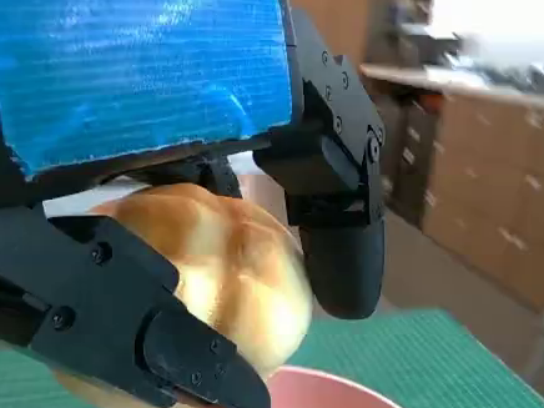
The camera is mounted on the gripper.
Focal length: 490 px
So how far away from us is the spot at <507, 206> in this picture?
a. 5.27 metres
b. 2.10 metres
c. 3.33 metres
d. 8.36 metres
b

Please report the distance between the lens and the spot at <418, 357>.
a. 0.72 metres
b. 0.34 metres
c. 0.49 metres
c

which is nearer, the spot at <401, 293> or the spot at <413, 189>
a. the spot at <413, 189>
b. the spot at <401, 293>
b

